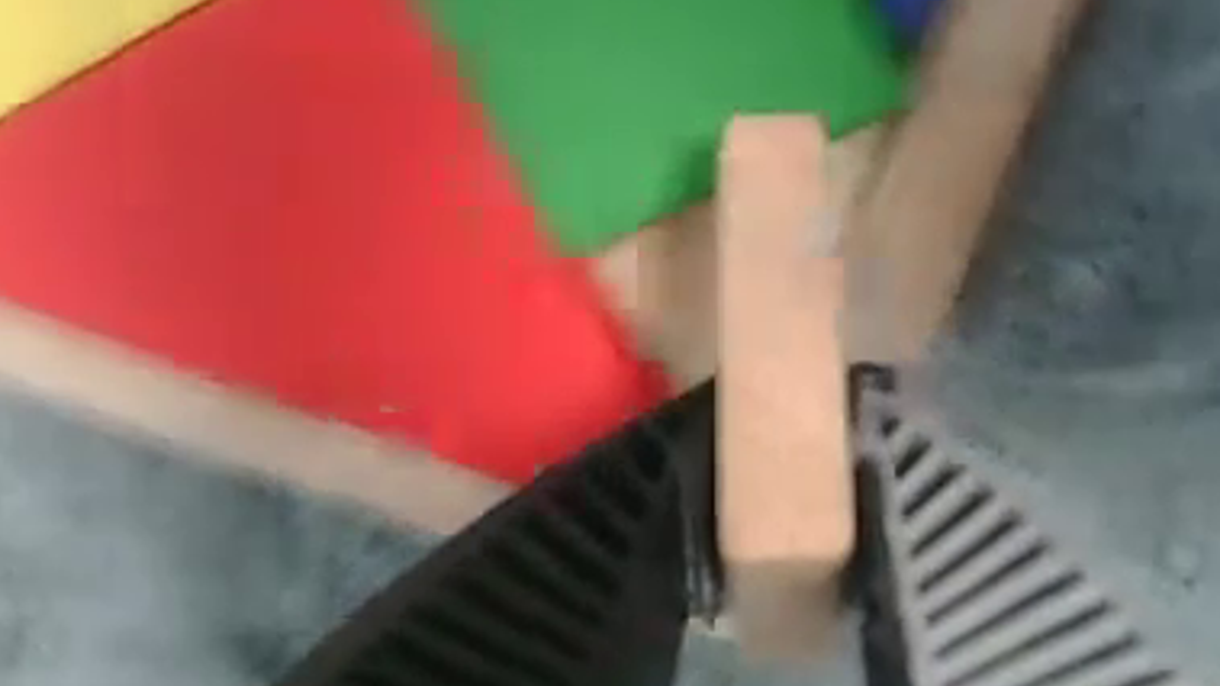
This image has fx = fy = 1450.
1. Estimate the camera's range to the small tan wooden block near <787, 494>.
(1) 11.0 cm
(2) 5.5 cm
(1)
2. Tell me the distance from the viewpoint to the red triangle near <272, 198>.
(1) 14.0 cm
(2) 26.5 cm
(1)
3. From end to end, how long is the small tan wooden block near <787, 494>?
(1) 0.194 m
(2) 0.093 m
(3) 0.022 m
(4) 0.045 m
(4)
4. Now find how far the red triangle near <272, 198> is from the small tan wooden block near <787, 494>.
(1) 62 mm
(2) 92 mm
(1)
